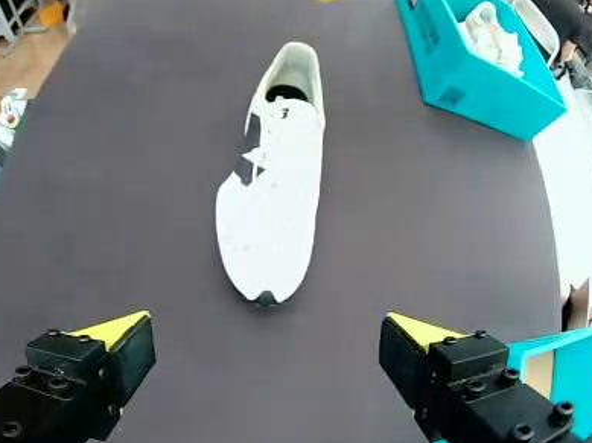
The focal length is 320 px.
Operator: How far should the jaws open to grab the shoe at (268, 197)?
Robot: 3.6 inches.
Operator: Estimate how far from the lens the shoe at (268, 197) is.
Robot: 12.5 inches.
